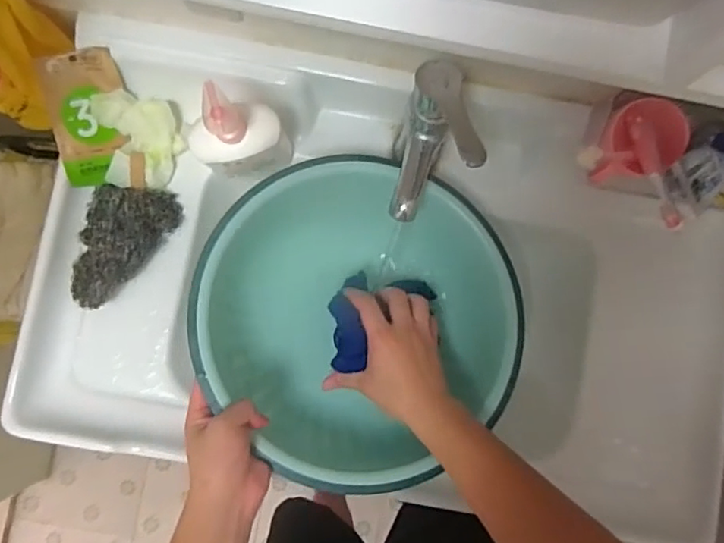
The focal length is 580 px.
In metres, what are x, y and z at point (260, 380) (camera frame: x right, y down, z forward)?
(-0.114, 0.123, 0.653)

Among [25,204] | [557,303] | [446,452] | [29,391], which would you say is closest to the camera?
[446,452]

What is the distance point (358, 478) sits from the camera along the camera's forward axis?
567 mm

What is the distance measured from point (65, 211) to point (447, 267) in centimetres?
44.3

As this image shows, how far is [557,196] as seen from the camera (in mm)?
718

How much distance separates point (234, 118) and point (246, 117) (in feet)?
0.146

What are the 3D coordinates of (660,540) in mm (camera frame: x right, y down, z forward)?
(344, 310, 667)

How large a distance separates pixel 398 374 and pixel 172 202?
34.5 centimetres

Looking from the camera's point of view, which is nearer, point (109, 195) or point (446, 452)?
point (446, 452)

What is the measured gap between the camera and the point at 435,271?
2.304 ft

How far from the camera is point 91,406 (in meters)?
0.659

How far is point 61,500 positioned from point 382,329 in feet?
3.927

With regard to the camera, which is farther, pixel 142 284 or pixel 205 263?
pixel 142 284

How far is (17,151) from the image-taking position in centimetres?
93.4

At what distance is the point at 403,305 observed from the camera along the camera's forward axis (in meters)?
0.620

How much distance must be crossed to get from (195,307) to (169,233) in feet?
0.517

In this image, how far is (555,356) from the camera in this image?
29.10 inches

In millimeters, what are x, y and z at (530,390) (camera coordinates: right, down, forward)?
(217, 154, 745)

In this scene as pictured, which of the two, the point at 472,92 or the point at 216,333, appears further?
the point at 472,92

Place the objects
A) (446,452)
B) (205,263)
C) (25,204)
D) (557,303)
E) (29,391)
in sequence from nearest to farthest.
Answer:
(446,452) < (205,263) < (29,391) < (557,303) < (25,204)

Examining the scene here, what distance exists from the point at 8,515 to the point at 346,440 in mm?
1149

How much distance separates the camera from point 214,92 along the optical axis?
0.524m

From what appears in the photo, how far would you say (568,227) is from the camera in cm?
72.5
